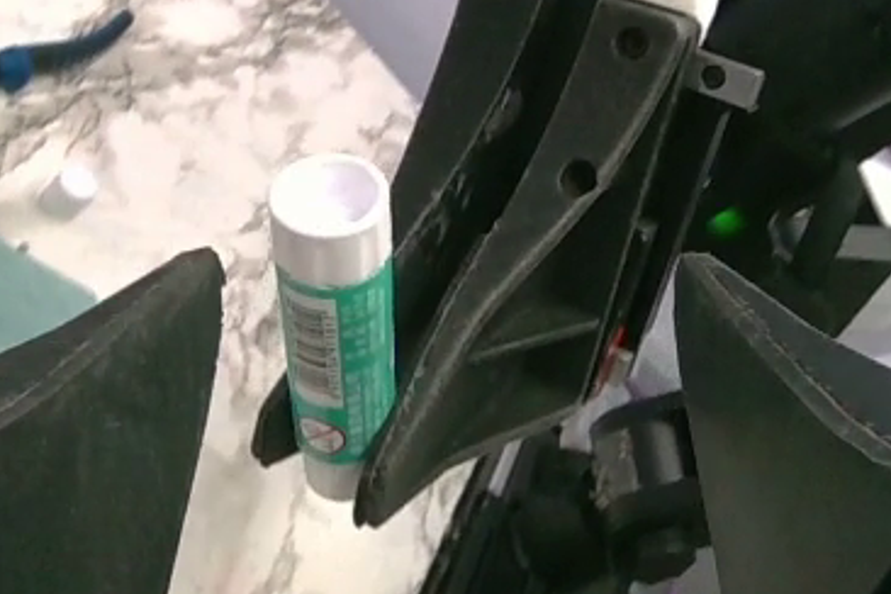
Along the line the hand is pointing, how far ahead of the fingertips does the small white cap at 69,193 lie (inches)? About 8.2 inches.
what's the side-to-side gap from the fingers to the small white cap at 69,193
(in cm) Left by 20.2 centimetres.
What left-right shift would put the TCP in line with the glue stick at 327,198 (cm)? Left by 1.9 centimetres.
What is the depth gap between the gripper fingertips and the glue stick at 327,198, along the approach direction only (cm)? About 1.0 centimetres.
